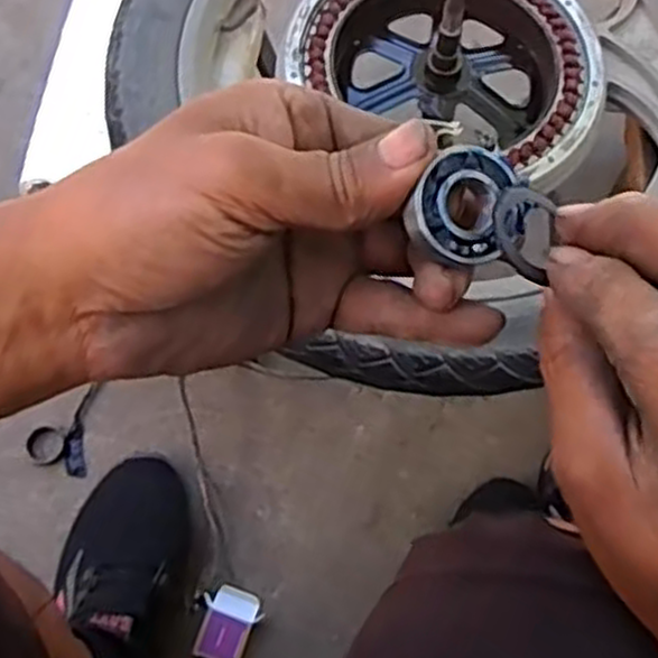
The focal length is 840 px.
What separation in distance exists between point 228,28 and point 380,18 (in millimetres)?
111

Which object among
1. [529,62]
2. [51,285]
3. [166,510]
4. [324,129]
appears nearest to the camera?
[51,285]

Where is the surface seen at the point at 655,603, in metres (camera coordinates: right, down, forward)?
(0.087, 0.073, 0.229)

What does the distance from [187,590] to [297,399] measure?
18.7 cm

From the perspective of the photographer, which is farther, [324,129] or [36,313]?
[324,129]

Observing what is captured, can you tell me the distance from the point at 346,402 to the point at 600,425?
572mm

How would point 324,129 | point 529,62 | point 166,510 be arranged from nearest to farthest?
1. point 324,129
2. point 529,62
3. point 166,510

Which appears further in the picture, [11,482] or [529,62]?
[11,482]

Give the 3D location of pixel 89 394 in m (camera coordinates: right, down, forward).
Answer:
(-0.217, 0.057, 0.784)

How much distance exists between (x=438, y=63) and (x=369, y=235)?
325 millimetres

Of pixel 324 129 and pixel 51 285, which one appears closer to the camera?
pixel 51 285

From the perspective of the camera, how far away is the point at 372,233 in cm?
27.3

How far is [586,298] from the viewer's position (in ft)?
0.70

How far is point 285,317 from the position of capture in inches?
10.50

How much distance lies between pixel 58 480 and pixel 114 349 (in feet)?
1.85

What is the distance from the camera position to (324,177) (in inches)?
8.94

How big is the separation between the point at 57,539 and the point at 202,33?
44.1cm

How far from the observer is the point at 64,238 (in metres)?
0.22

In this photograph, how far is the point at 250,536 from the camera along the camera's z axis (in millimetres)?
748

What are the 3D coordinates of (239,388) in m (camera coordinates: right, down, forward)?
(-0.082, 0.053, 0.789)

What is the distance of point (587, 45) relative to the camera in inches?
22.39

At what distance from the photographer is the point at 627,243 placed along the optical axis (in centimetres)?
22.2

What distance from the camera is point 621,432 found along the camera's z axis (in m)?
0.22
